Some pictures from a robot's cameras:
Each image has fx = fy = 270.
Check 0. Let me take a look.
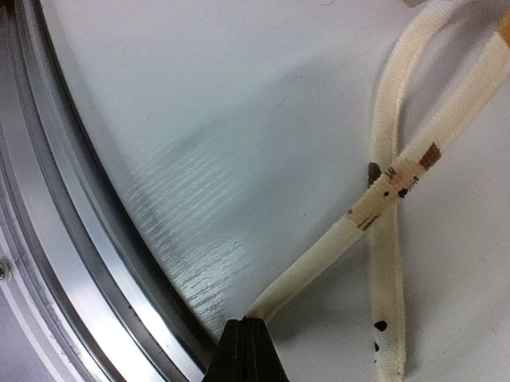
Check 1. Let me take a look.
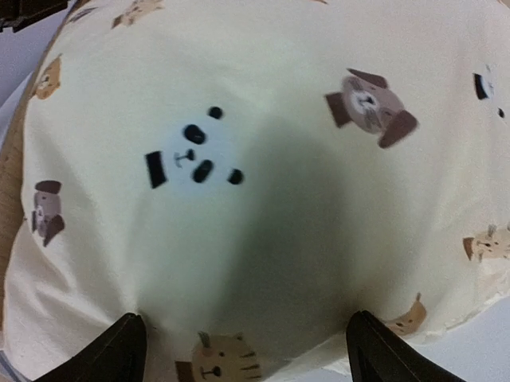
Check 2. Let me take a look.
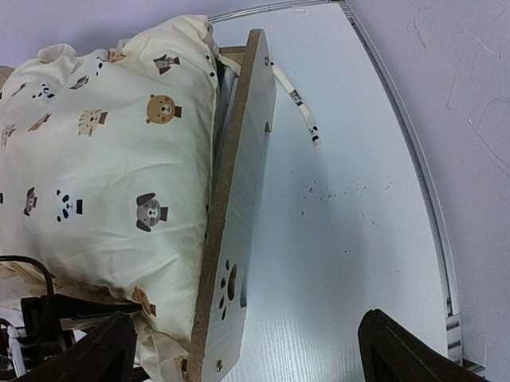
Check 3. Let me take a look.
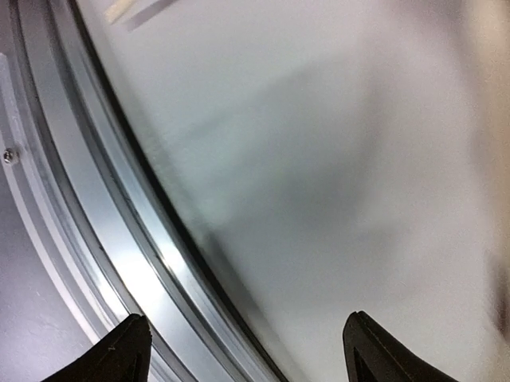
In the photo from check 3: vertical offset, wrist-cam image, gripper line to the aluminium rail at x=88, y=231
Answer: up: 8 mm
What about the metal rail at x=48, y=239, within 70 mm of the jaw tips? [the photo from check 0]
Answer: nope
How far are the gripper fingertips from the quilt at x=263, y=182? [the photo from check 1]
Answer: 57 mm
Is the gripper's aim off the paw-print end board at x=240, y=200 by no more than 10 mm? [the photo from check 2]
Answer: nope
